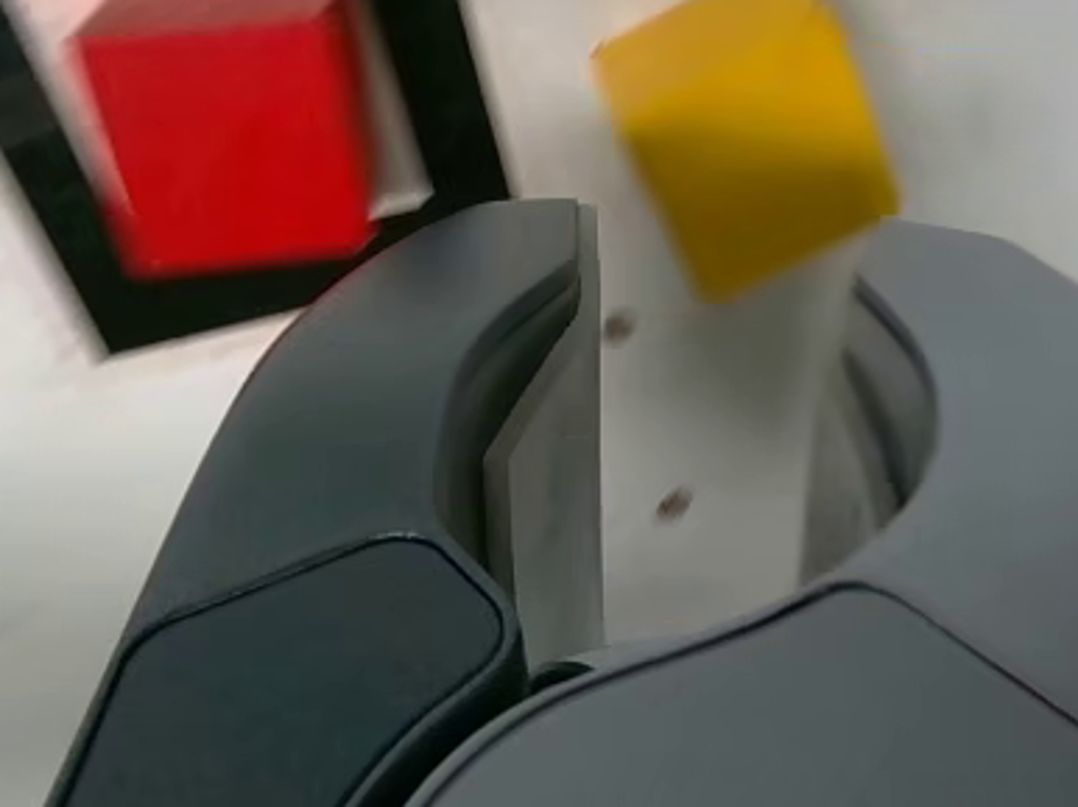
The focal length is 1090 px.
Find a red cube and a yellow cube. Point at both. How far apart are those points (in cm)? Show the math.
Red cube: pixel (222, 76), depth ≈ 16.4 cm
Yellow cube: pixel (738, 99), depth ≈ 16.5 cm
Gap in the image plane ≈ 7.8 cm
Depth gap = 16.5 − 16.4 = 0.1 cm
Total distance = √(gap in the image plane² + depth gap²) = √(7.8² + 0.1²) = 7.8 cm
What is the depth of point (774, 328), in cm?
24.4
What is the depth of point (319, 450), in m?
0.086
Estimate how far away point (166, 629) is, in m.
0.073
